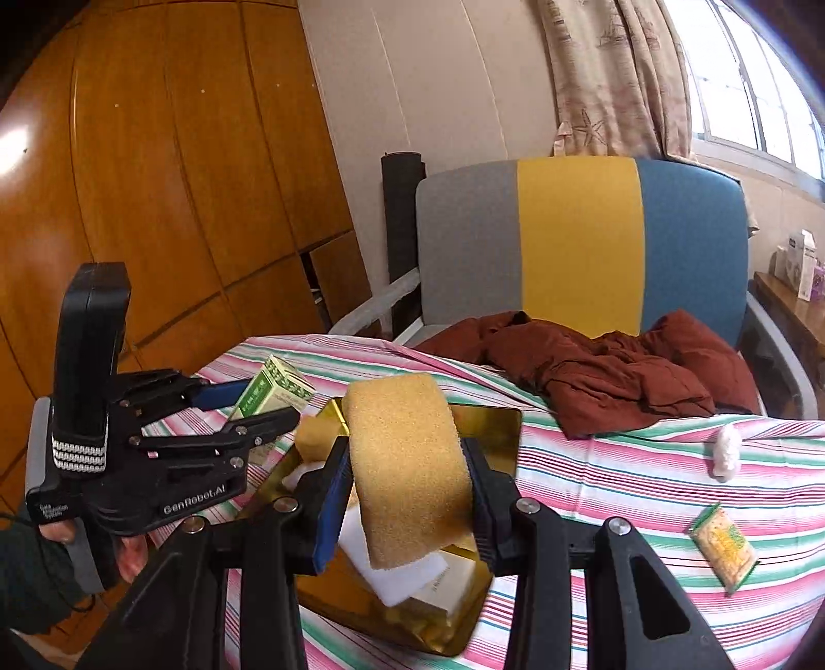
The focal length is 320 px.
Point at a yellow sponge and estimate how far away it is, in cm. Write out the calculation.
Pixel: (411, 475)
Opposite edges: (354, 478), (464, 457)
Size in pixels = sqrt((464 - 354)**2 + (478 - 457)**2) = 112 px
Physical size ~ 3.7 cm
Distance from the camera = focal length * physical size / size in pixels = 320 * 3.7 / 112 = 10.6 cm
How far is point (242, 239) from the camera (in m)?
0.995
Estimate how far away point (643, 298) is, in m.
0.692
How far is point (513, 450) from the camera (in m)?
0.347
